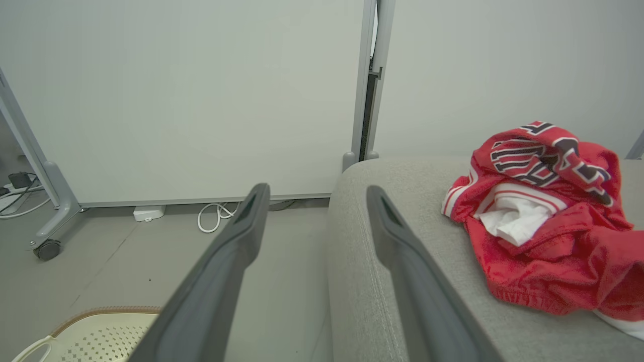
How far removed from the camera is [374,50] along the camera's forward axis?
0.664m

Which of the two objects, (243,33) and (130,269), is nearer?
(243,33)

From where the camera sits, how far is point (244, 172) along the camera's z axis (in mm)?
809

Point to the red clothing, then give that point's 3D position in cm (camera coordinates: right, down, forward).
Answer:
[553,272], at (19.6, 8.0, 19.5)

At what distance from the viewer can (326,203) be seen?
3.173ft

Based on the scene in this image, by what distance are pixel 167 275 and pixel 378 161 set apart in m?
0.645

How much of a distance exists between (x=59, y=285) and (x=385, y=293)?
0.879 metres

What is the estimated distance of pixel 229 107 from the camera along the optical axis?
696 mm

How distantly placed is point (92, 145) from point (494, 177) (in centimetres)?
99.5

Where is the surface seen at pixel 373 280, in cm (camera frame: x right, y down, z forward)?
(6.2, 12.1, 28.7)

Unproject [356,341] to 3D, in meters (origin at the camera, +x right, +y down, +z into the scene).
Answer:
(0.039, 0.178, 0.262)

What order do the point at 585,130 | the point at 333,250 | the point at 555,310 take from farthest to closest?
1. the point at 585,130
2. the point at 333,250
3. the point at 555,310

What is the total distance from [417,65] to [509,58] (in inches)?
10.91

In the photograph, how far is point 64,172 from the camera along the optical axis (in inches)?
29.40

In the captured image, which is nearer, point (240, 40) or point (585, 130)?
point (240, 40)

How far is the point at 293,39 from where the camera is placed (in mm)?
623

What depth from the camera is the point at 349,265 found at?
1.116 ft

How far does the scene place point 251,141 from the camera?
75.4 centimetres
